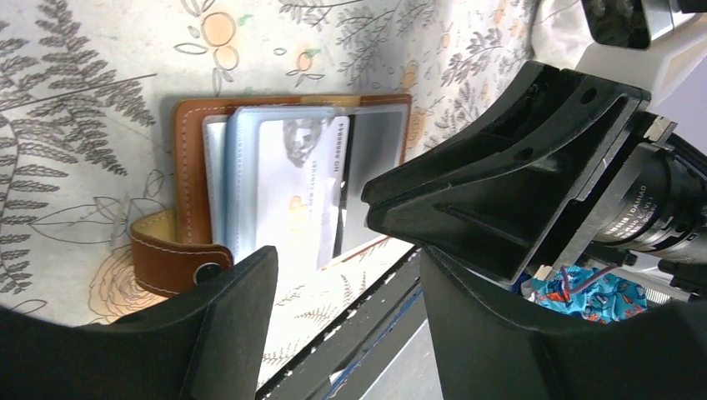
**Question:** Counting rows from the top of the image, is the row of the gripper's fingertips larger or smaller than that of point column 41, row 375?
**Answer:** Smaller.

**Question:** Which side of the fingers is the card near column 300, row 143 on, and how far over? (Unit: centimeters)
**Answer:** 2.2 cm left.

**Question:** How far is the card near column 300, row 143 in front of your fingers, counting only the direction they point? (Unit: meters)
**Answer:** Approx. 0.042 m.

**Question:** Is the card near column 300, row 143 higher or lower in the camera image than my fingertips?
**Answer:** Higher.

